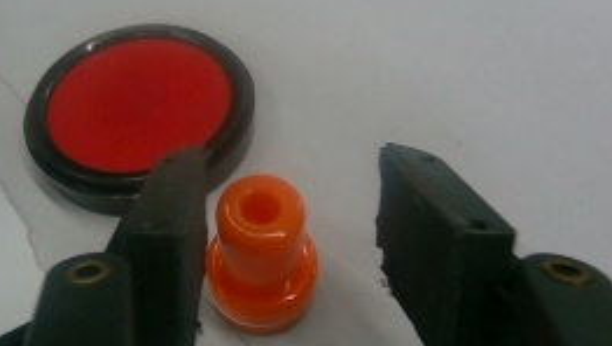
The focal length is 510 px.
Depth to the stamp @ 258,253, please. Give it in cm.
The stamp @ 258,253 lies at roughly 9.4 centimeters from the camera.
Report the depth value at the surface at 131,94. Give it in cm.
The camera is separated from the surface at 131,94 by 14.9 centimeters.
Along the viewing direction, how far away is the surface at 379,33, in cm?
In camera coordinates, the surface at 379,33 has a depth of 18.8 centimeters.
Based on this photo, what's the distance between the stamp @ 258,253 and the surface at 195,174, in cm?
The distance of the stamp @ 258,253 from the surface at 195,174 is about 1.9 centimeters.
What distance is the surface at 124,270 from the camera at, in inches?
Along the camera's viewing axis, the surface at 124,270 is 2.6 inches out.
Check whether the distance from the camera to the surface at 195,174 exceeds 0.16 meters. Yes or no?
no
